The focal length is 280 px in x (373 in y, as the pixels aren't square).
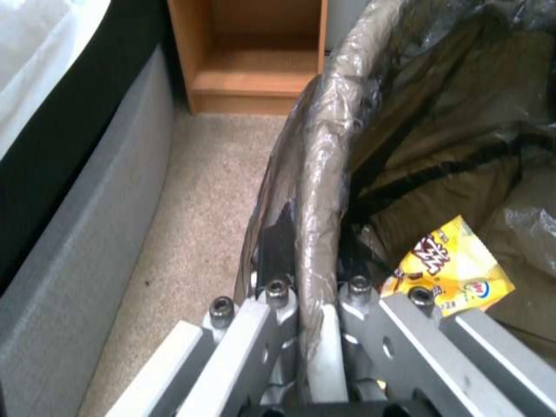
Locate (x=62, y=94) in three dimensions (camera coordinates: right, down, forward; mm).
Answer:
(-324, -132, 422)

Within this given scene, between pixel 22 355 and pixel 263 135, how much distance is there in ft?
2.06

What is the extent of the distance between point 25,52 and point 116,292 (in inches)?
13.64

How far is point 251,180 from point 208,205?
0.393ft

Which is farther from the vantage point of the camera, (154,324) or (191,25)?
(191,25)

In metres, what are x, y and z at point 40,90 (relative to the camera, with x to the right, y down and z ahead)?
(-0.302, -0.116, 0.358)

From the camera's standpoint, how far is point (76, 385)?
46.5 centimetres

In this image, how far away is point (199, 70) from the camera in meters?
0.90

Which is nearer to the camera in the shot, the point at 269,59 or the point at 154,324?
the point at 154,324

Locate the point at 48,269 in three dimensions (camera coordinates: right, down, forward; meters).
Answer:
(-0.331, 0.064, 0.406)

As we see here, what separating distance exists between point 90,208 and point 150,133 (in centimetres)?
23.3

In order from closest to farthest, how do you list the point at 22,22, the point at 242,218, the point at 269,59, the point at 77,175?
1. the point at 22,22
2. the point at 77,175
3. the point at 242,218
4. the point at 269,59

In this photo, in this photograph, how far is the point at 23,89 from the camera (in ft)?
1.11

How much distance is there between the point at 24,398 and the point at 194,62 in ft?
2.40

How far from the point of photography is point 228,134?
33.17 inches

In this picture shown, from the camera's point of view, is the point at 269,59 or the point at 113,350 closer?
the point at 113,350

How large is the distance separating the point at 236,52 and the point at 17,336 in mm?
814

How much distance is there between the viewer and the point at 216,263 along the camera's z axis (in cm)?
62.0

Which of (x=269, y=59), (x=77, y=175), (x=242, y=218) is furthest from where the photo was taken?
(x=269, y=59)

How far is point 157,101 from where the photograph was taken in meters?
0.73

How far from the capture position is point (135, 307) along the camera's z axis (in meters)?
0.57

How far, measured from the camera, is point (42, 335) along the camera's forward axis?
0.40 meters

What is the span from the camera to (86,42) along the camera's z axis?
1.308 ft
